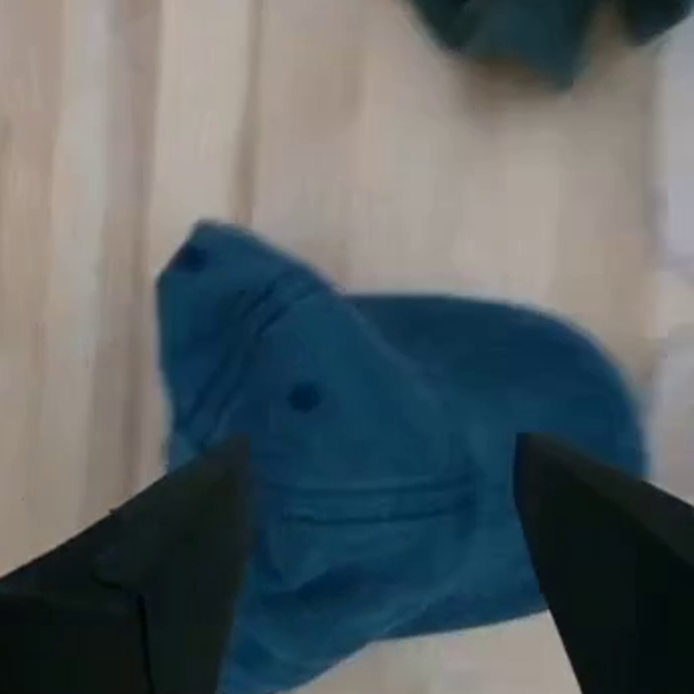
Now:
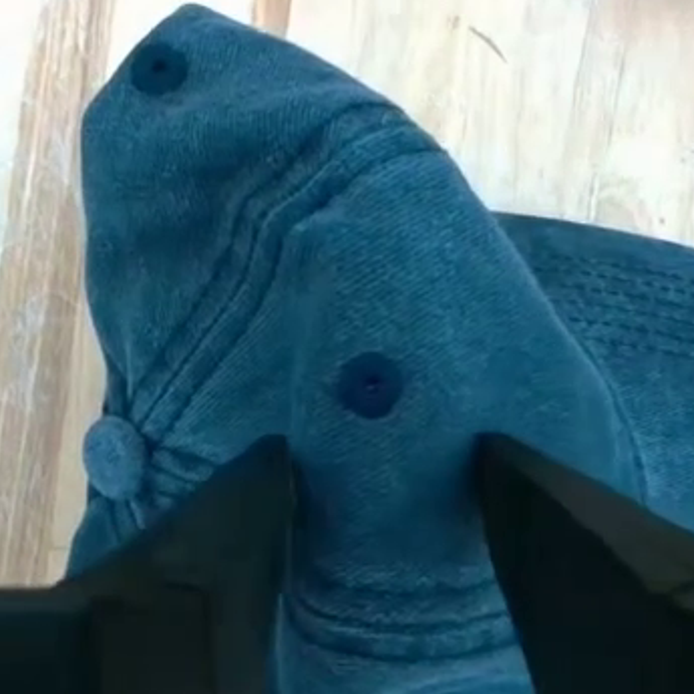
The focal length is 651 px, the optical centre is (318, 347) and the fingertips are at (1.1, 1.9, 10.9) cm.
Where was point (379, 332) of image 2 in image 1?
[308, 379]
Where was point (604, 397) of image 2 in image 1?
[427, 394]
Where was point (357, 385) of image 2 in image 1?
[298, 398]
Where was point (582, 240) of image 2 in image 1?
[436, 309]
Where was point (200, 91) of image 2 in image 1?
[213, 268]
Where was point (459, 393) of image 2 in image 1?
[349, 403]
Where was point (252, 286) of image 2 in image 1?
[244, 359]
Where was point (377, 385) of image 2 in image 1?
[310, 403]
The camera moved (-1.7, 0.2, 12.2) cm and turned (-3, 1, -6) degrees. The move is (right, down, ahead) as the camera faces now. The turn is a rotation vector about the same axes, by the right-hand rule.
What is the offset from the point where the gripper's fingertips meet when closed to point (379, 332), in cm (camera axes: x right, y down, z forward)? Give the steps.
In image 1: (308, 379)
Lens distortion: small
Without the rotation = (308, 379) rotated by (3, -1, 6) degrees = (295, 343)
Parallax in x = 295 − 379 = -84 px
Pixels from centre = 295 − 318 = -23 px
Depth = (focal length × move right − pixels from centre × move ahead) / parallax = (651 × (-1.7) − (-23) × 12.2) / (-84) = (-1106.7 − (-280.6)) / (-84) = -826.1 / (-84) = 9.8 cm
Right of the camera = (x − centre x) × depth / focal length = (379 − 318) × 9.8 / 651 = 0.9 cm
Down from the camera = (y − centre y) × depth / focal length = (332 − 347) × 9.8 / 651 = -0.2 cm
From the fingertips = (right, down, depth) − fingertips = (0.9, -0.2, 9.8) − (1.1, 1.9, 10.9) = (-0.2, -2.1, -1.1) cm
Would closing now pinch that exact spot? no
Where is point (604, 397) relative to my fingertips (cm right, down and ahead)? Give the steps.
In image 1: (427, 394)
Lens distortion: small
Without the rotation = (427, 394) rotated by (3, -1, 6) degrees = (411, 370)
Parallax in x = 411 − 604 = -193 px
Pixels from centre = 411 − 318 = 93 px
Depth = (focal length × move right − pixels from centre × move ahead) / parallax = (651 × (-1.7) − 93 × 12.2) / (-193) = (-1106.7 − 1134.6) / (-193) = -2241.3 / (-193) = 11.6 cm
Right of the camera = (x − centre x) × depth / focal length = (604 − 318) × 11.6 / 651 = 5.1 cm
Down from the camera = (y − centre y) × depth / focal length = (397 − 347) × 11.6 / 651 = 0.9 cm
From the fingertips = (right, down, depth) − fingertips = (5.1, 0.9, 11.6) − (1.1, 1.9, 10.9) = (4.0, -1.0, 0.7) cm
Would closing now pinch that exact spot? maybe
